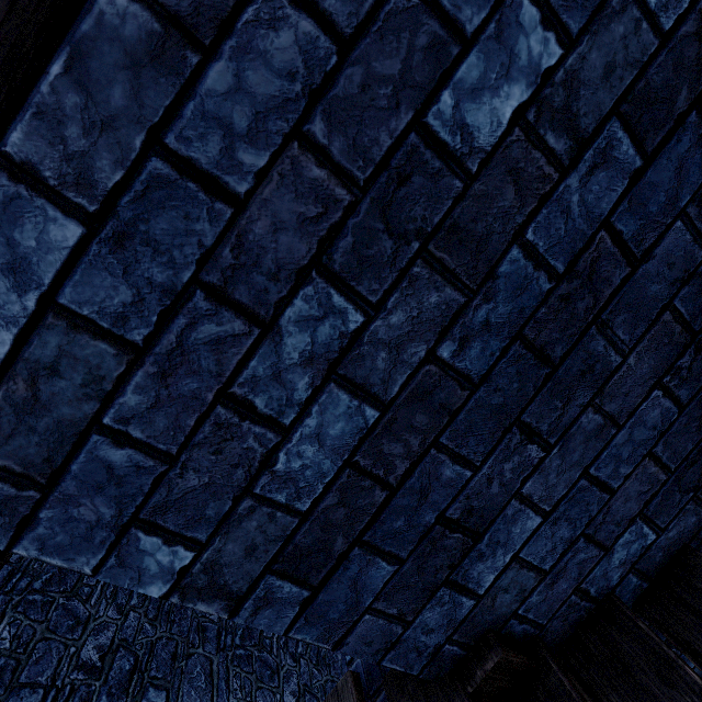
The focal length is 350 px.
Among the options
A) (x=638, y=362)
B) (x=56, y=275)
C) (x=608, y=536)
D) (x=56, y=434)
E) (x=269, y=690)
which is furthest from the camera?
(x=269, y=690)

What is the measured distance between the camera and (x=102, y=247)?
69 cm

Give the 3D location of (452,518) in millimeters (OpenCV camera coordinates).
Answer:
(315, 519, 1090)

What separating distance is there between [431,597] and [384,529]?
35cm

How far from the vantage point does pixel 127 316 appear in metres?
0.73

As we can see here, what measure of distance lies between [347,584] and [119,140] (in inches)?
48.7

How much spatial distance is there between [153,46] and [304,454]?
0.89m

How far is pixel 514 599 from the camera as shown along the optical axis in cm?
126

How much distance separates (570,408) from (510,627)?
877mm

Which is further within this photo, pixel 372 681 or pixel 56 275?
pixel 372 681

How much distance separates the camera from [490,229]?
87cm

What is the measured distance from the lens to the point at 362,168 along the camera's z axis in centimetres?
76

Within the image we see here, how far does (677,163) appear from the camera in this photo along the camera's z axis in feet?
3.12

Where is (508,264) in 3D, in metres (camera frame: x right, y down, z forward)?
(0.41, -0.22, 0.91)

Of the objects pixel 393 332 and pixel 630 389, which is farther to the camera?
pixel 630 389

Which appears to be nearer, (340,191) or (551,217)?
(340,191)

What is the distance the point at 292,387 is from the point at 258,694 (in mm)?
8005

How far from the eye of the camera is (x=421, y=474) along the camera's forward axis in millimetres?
1018

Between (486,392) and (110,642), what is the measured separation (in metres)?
7.42

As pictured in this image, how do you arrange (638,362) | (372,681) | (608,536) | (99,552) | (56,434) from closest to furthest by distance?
(56,434), (99,552), (638,362), (608,536), (372,681)

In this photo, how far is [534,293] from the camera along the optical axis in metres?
0.95

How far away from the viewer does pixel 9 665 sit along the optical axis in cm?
452

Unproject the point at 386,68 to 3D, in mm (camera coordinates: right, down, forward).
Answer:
(74, -583, 724)
